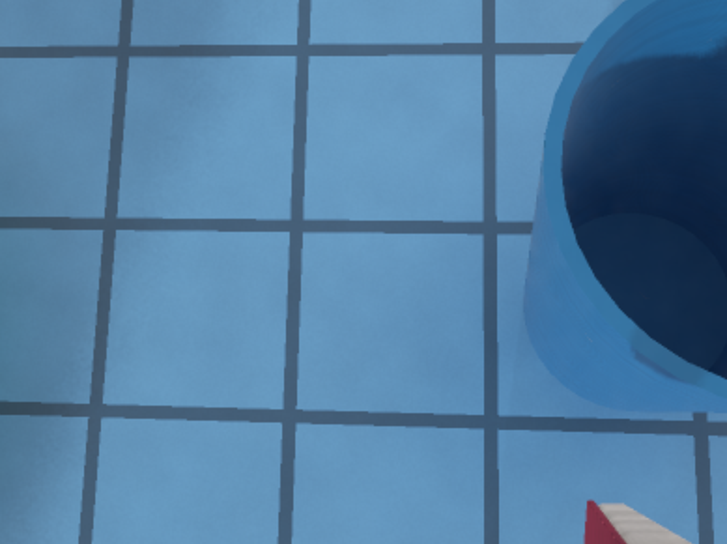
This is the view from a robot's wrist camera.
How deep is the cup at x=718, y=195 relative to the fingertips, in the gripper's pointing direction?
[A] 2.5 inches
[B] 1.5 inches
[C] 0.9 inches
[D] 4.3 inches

D

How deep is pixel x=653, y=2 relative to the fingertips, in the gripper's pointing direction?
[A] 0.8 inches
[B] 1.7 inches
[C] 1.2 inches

B

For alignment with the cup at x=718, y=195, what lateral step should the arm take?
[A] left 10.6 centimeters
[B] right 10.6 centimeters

B

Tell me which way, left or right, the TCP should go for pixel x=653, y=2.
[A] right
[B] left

A

